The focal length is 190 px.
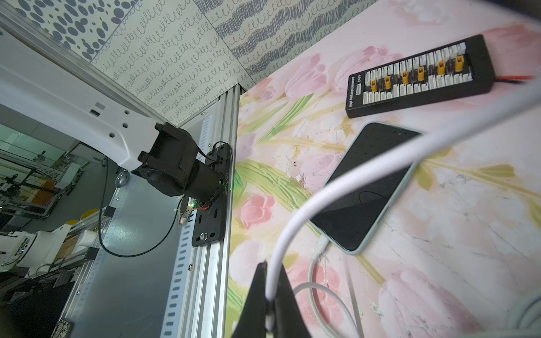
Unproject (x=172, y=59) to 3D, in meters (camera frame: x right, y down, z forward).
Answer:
(-0.247, -0.256, 0.490)

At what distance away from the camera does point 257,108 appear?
0.437 metres

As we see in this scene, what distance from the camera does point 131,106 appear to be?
22.32 inches

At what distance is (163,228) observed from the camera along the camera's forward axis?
426 millimetres

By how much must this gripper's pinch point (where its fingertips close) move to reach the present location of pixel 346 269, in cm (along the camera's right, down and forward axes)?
(8.3, 5.3, 10.6)

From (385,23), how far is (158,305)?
0.605 metres

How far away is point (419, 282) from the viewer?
0.167 m

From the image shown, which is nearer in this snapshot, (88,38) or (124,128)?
(124,128)

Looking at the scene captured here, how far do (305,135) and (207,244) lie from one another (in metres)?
0.241

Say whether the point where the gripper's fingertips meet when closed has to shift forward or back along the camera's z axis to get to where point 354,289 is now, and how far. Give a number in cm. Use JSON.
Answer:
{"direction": "forward", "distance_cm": 9.4}

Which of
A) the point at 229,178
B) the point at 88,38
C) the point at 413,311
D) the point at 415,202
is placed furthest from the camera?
the point at 88,38

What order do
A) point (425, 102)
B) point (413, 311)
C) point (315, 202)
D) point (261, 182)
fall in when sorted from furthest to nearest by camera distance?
point (261, 182), point (425, 102), point (413, 311), point (315, 202)

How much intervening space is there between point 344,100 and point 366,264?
22.4 cm

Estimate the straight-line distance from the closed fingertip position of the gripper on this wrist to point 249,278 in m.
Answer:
0.191

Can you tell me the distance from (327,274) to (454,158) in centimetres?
17.2

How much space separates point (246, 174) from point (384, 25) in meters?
0.345

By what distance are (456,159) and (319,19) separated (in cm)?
40.3

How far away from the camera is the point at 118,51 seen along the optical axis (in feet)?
1.548

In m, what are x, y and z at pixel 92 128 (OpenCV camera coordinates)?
(-0.211, -0.041, 0.228)

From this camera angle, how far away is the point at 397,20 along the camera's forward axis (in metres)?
0.317

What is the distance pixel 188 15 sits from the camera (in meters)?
0.419

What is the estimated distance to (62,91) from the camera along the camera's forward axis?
212 millimetres

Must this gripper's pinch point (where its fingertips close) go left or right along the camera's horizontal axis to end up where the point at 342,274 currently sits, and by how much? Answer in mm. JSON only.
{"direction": "right", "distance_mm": 78}

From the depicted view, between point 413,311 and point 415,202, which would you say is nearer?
point 413,311

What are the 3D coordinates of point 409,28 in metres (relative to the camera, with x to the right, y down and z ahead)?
(0.221, -0.198, 0.295)

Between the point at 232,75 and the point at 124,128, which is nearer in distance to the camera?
the point at 124,128

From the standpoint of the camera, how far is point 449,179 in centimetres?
18.6
